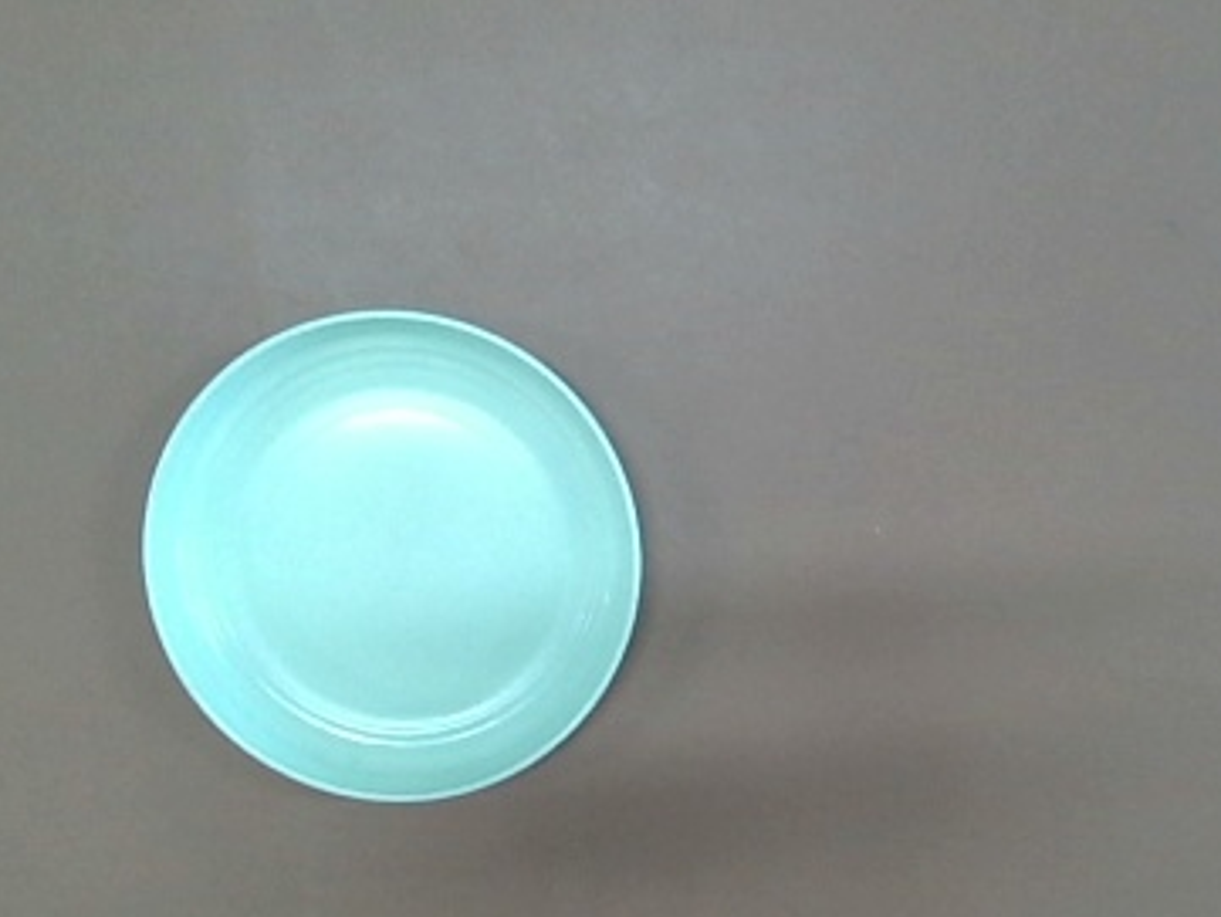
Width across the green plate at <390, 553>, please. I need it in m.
0.198 m

